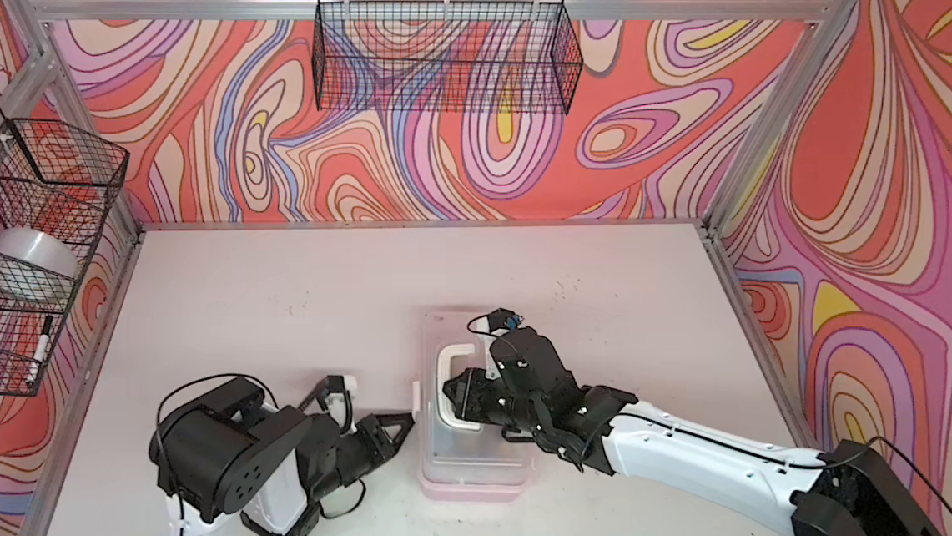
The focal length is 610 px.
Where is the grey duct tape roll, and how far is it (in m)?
(43, 250), 0.751 m
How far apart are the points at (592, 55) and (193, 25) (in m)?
0.650
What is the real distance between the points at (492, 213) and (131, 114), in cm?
71.0
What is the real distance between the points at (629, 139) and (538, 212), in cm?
22.1
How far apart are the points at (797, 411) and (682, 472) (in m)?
0.640
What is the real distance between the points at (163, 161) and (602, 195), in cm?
86.8
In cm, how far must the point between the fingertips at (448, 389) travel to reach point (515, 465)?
13.6
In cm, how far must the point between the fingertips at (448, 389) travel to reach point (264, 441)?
36.6
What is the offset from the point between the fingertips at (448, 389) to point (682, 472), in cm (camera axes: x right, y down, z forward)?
18.1, 1.8, -32.0
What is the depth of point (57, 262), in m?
0.749
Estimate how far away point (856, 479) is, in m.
0.478
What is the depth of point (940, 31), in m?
0.761
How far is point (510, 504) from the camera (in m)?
0.874
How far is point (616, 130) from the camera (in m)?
1.131
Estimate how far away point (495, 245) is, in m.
1.254
